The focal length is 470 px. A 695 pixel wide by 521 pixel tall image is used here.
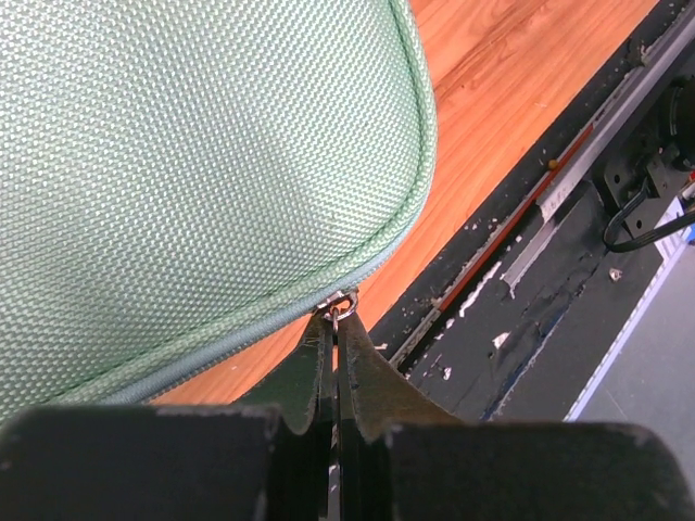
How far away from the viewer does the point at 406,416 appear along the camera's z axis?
0.07 m

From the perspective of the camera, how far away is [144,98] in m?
0.10

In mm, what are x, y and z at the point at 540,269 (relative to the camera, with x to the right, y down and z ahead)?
(120, 6, 294)

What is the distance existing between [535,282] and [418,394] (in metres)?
0.23

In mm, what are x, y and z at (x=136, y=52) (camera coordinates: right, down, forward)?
(-46, -45, 100)

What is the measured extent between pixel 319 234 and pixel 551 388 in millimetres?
246

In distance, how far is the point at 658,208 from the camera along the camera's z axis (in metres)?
0.34

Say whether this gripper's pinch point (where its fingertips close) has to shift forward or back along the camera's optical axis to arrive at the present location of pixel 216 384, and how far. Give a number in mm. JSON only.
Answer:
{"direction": "forward", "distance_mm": 51}

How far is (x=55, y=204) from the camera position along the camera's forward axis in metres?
0.09

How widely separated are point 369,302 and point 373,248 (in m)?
0.12

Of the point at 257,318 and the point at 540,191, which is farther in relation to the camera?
the point at 540,191

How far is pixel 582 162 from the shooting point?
0.31m

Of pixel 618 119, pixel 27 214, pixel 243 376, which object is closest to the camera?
pixel 27 214

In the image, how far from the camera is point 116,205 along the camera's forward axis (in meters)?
0.10

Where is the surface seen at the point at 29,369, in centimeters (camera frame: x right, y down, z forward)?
(-6.8, 2.3, 9.8)

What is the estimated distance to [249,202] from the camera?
0.11 meters

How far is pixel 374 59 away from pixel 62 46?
7.0cm

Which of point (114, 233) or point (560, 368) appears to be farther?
point (560, 368)

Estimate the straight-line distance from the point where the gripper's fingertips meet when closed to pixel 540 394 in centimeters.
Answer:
20.3

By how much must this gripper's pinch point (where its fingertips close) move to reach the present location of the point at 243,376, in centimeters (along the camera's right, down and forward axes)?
(-4.2, 3.2, 5.6)

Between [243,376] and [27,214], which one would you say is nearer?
[27,214]

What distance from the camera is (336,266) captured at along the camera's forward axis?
11.5 cm

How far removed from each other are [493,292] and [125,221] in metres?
0.22

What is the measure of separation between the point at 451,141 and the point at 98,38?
0.629 ft

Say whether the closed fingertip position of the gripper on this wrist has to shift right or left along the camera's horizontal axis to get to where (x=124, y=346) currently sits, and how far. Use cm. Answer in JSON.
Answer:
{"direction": "left", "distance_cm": 4.5}

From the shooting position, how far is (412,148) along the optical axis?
12.3 cm

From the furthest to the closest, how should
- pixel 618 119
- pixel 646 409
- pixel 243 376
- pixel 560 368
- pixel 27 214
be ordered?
pixel 646 409 > pixel 618 119 > pixel 560 368 > pixel 243 376 > pixel 27 214
